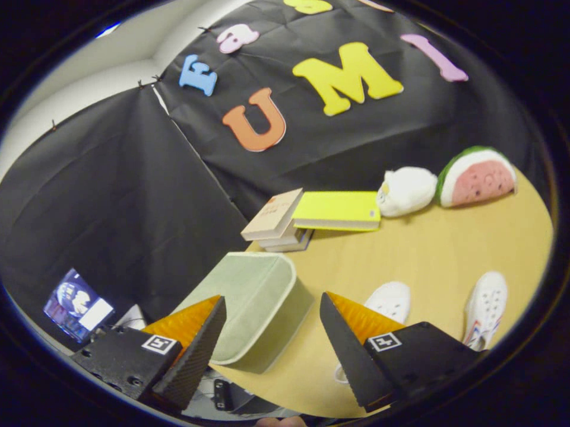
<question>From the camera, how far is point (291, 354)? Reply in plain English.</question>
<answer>About 26.5 cm.</answer>
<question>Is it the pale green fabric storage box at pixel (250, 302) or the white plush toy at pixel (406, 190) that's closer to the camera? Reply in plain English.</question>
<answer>It looks like the pale green fabric storage box is nearer.</answer>
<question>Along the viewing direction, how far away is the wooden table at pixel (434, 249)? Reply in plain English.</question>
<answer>It's about 32.0 cm away.</answer>
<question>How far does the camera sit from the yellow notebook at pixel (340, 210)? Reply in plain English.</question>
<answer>53.5 cm or so.</answer>
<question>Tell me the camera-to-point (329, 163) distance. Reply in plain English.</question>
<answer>About 76.3 cm from the camera.</answer>
